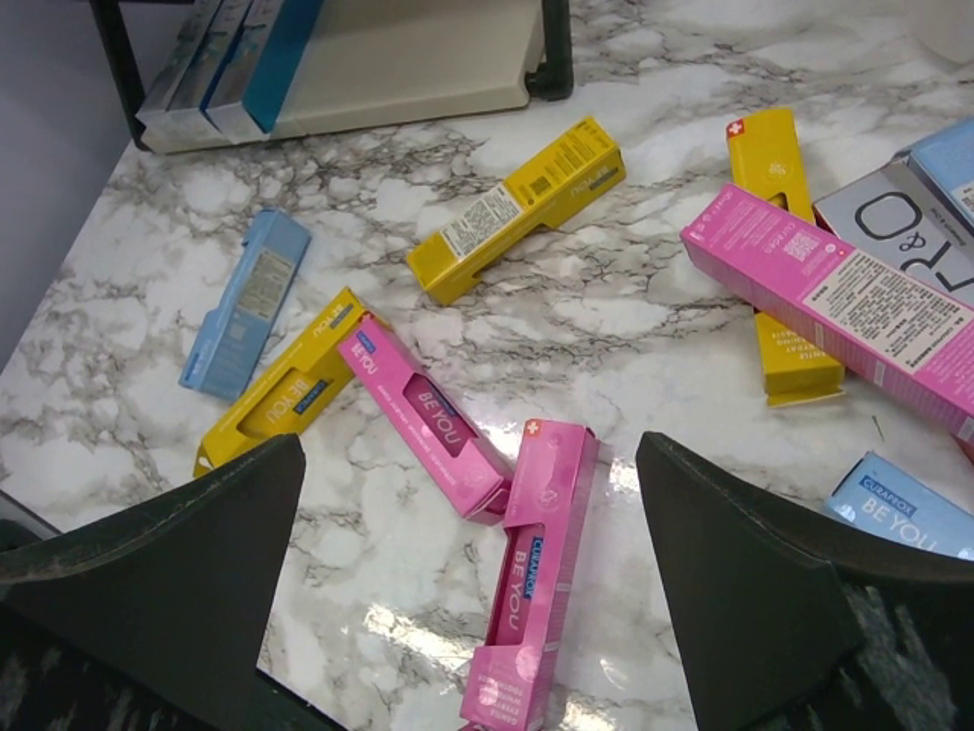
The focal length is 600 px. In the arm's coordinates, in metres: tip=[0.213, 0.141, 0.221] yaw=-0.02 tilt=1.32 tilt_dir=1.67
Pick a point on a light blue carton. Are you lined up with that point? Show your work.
Light blue carton: at (235, 331)
Spot straight below the gripper: (637, 548)
Error right in the picture: about -0.294 m
Error up in the picture: about 0.179 m
Picture right, in the arm's axes = (cos(yaw), sin(yaw)) = (cos(-0.02), sin(-0.02)) = (1.000, -0.020)
Picture up, in the arm's axes = (-sin(yaw), cos(yaw)) = (0.020, 1.000)
Move = error right * picture right + error up * picture up = -0.294 * (1.000, -0.020) + 0.179 * (0.020, 1.000) = (-0.290, 0.185) m
Goal = tip + move = (0.213, 0.141) + (-0.290, 0.185) = (-0.077, 0.326) m
Distance to move = sqrt((-0.290)^2 + 0.185^2) = 0.344 m
Lined up (within 0.02 m)? 0.344 >= 0.02, so no
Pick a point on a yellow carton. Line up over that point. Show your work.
Yellow carton: at (580, 166)
Spot straight below the gripper: (637, 548)
Error right in the picture: about -0.004 m
Error up in the picture: about 0.233 m
Picture right, in the arm's axes = (cos(yaw), sin(yaw)) = (cos(-0.02), sin(-0.02)) = (1.000, -0.020)
Picture up, in the arm's axes = (-sin(yaw), cos(yaw)) = (0.020, 1.000)
Move = error right * picture right + error up * picture up = -0.004 * (1.000, -0.020) + 0.233 * (0.020, 1.000) = (0.001, 0.233) m
Goal = tip + move = (0.213, 0.141) + (0.001, 0.233) = (0.214, 0.374) m
Distance to move = sqrt(0.001^2 + 0.233^2) = 0.233 m
Lined up before moving (within 0.02 m)? 0.233 >= 0.02, so no
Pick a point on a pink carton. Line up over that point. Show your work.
Pink carton: at (901, 334)
Spot straight below the gripper: (637, 548)
Error right in the picture: about 0.132 m
Error up in the picture: about 0.069 m
Picture right, in the arm's axes = (cos(yaw), sin(yaw)) = (cos(-0.02), sin(-0.02)) = (1.000, -0.020)
Picture up, in the arm's axes = (-sin(yaw), cos(yaw)) = (0.020, 1.000)
Move = error right * picture right + error up * picture up = 0.132 * (1.000, -0.020) + 0.069 * (0.020, 1.000) = (0.133, 0.066) m
Goal = tip + move = (0.213, 0.141) + (0.133, 0.066) = (0.346, 0.207) m
Distance to move = sqrt(0.133^2 + 0.066^2) = 0.148 m
Lined up before moving (within 0.02 m)? 0.148 >= 0.02, so no
